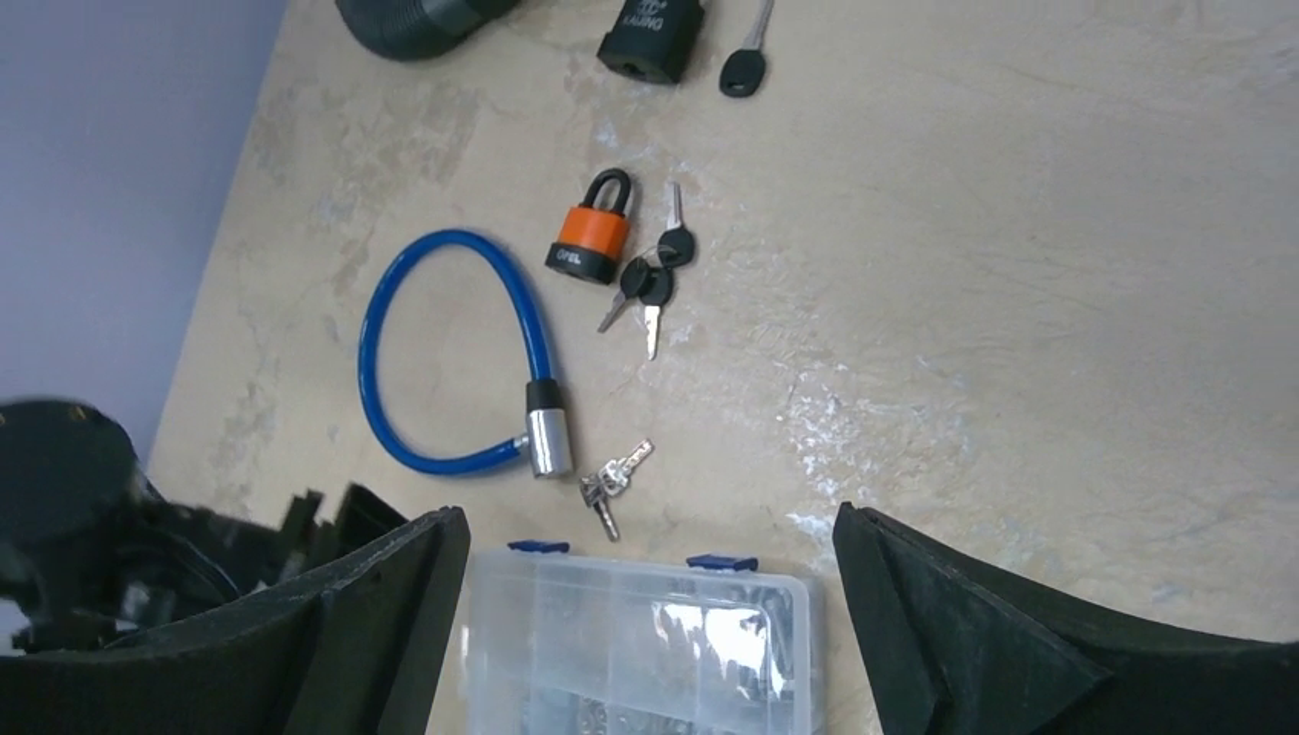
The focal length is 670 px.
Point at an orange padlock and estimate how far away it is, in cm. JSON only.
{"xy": [584, 256], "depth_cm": 40.2}
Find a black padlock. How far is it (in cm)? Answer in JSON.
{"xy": [647, 46], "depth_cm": 39.3}
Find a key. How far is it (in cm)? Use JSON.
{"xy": [746, 65], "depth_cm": 37.8}
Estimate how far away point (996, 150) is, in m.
0.304
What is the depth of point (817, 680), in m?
0.294
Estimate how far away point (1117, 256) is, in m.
0.272
